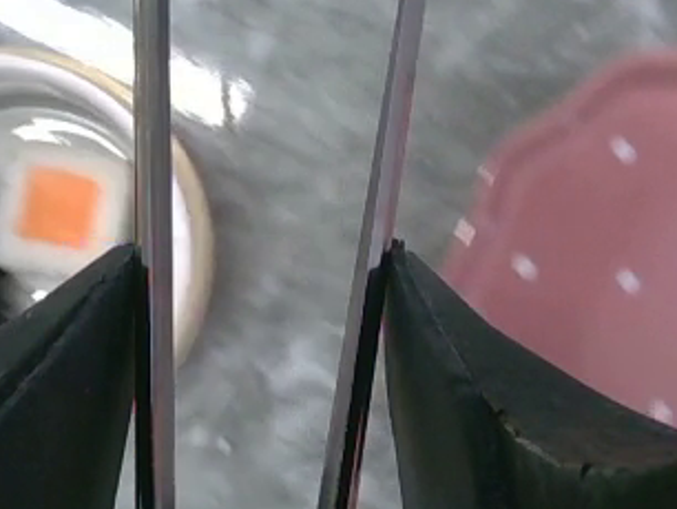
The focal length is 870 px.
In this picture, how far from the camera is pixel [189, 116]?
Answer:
292 mm
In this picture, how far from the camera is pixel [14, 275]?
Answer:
267 mm
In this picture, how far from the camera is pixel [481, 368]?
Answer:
94 mm
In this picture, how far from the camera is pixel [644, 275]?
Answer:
297 mm
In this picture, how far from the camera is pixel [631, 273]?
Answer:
297 mm
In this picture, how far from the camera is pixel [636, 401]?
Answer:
300 mm
